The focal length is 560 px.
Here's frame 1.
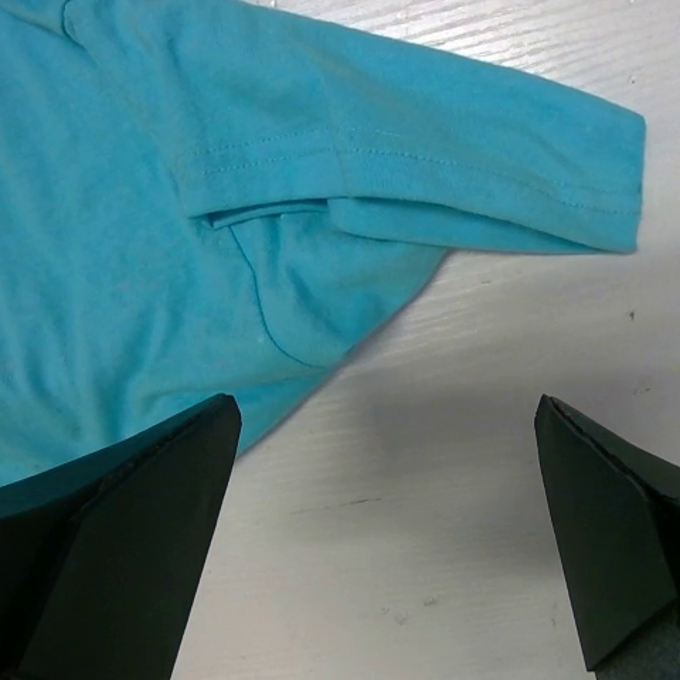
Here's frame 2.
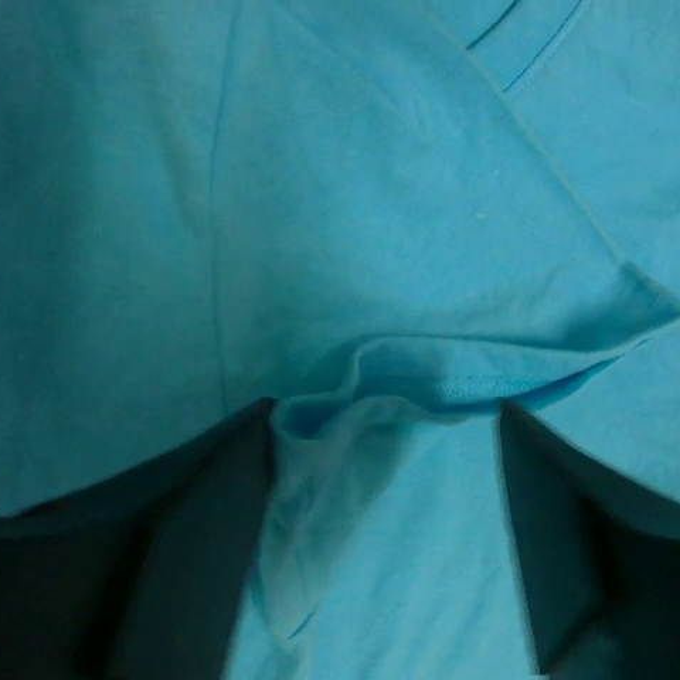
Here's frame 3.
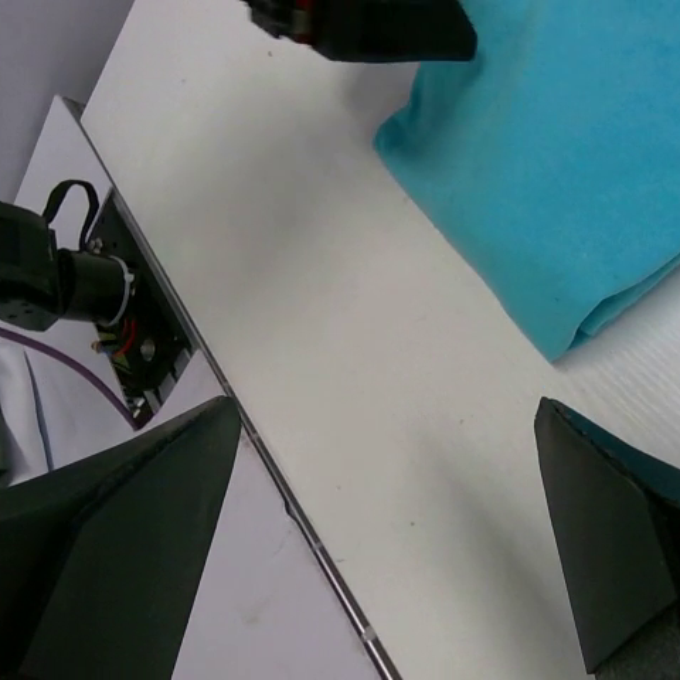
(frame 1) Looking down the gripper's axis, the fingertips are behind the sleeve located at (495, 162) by sixty-four millimetres.
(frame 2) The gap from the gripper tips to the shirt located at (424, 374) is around thirty millimetres.
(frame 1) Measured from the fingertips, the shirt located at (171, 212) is one hundred thirteen millimetres away.
